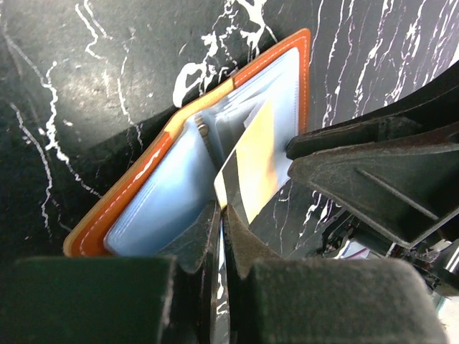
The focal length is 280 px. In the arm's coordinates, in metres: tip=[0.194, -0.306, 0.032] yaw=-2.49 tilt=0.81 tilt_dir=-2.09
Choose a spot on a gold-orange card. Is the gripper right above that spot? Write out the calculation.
Gold-orange card: at (259, 161)
Spot straight below the gripper: (209, 201)
Gap right in the image ≈ 0.039 m
Gap up in the image ≈ 0.010 m
Image right, in the arm's axes = (cos(yaw), sin(yaw)) = (cos(-2.49), sin(-2.49)) = (-0.795, -0.606)
Image up, in the arm's axes = (-sin(yaw), cos(yaw)) = (0.606, -0.795)
Move = gap right · image right + gap up · image up = 0.039 · (-0.795, -0.606) + 0.010 · (0.606, -0.795) = (-0.025, -0.032) m
New position = tip + move = (0.194, -0.306) + (-0.025, -0.032) = (0.169, -0.338) m
Length of the move = √((-0.025)² + (-0.032)²) = 0.041 m
Lined up (within 0.02 m)? 0.041 ≥ 0.02, so no
